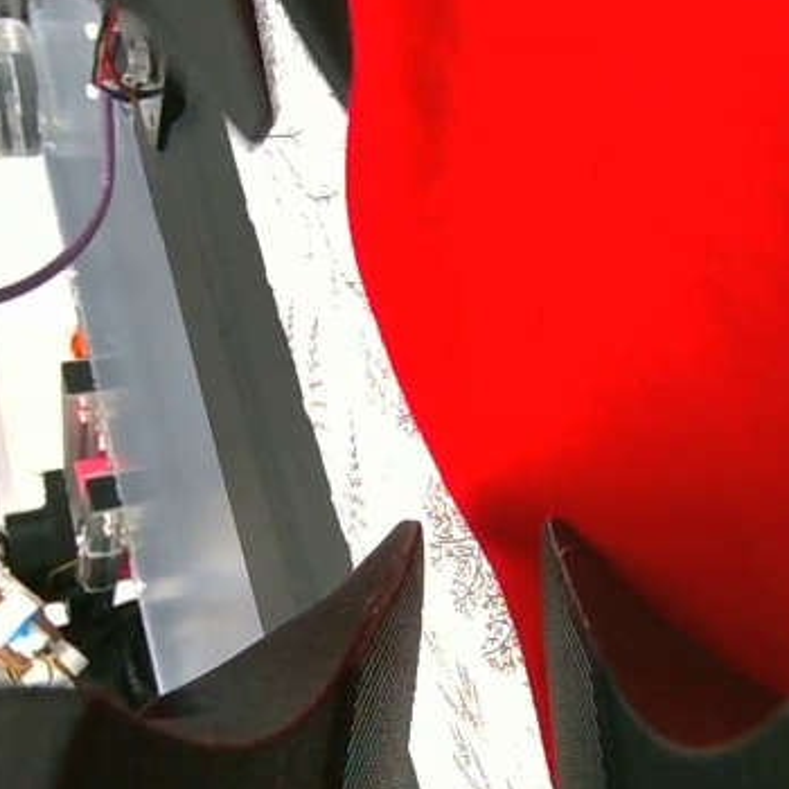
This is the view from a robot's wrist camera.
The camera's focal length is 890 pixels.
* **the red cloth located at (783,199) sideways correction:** 1.4 inches to the right
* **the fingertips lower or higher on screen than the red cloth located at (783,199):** lower
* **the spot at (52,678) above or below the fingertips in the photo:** below
